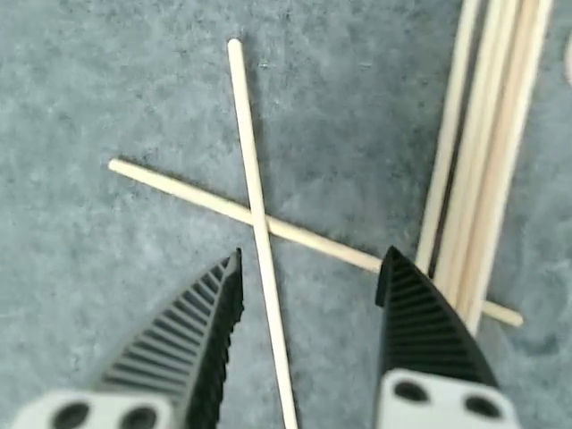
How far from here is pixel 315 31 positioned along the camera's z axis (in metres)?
0.17

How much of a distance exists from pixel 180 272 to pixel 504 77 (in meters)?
0.16

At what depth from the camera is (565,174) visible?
0.17m

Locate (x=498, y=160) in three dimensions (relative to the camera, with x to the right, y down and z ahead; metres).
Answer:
(0.090, -0.023, 0.170)

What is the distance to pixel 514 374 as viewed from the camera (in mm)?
185

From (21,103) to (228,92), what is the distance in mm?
90

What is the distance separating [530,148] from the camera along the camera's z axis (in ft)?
0.57

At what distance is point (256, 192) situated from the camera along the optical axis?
175 mm

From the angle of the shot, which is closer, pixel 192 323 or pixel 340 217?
pixel 192 323

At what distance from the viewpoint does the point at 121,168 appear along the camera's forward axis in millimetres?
174

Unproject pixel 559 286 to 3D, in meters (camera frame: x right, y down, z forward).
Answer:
(0.123, 0.032, 0.181)

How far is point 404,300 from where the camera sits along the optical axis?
10.5 cm

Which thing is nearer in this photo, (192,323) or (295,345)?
(192,323)

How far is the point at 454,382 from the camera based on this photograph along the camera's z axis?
7.6 cm

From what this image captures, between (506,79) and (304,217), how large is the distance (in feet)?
0.34

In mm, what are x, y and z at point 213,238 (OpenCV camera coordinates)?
(-31, 10, 178)

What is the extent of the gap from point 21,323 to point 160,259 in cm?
7.2

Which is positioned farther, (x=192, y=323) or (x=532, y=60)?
(x=532, y=60)

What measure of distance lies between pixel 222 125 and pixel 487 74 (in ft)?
0.37

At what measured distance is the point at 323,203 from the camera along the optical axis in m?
0.18
